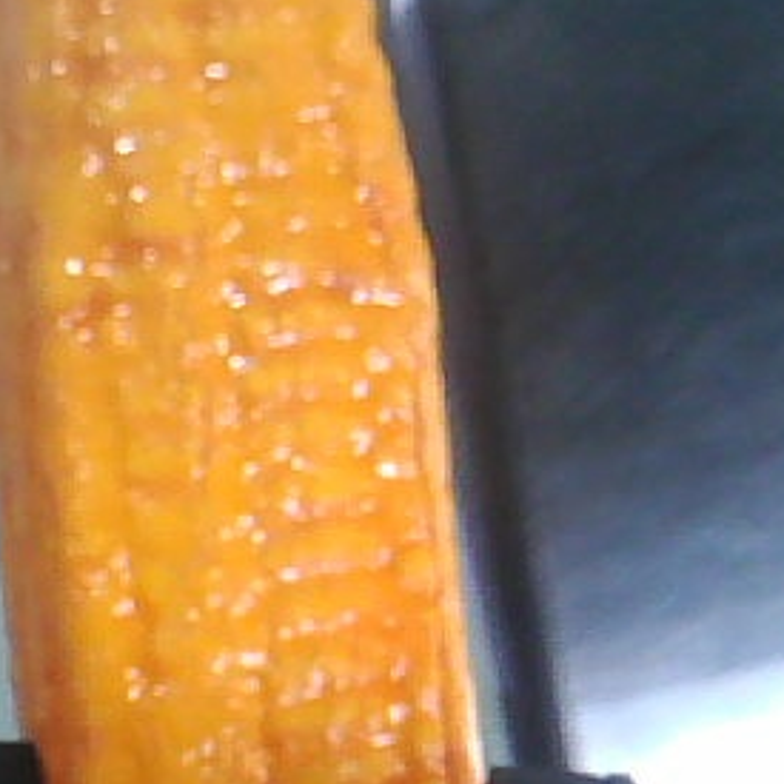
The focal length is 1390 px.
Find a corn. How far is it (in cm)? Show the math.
Pixel: (200, 272)
Endpoints: (11, 615), (458, 565)
Span in the image = √((458 - 11)² + (615 - 565)²) = 450 px
Actual span ≈ 3.2 cm
Distance = focal length · actual span / span in the image = 1390 · 3.2 / 450 = 9.9 cm
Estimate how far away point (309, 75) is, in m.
0.099
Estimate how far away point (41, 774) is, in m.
0.102
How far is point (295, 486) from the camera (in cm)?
9.4
